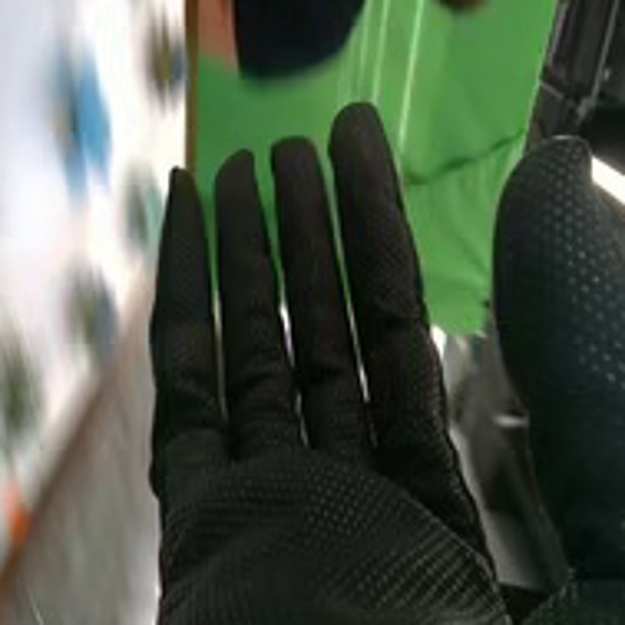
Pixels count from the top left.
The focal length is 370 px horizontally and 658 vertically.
Input: Verify: the blurred blue flower at [84, 110] has smaller depth from the camera than pixel [484, 467]. Answer yes or no.
Output: yes
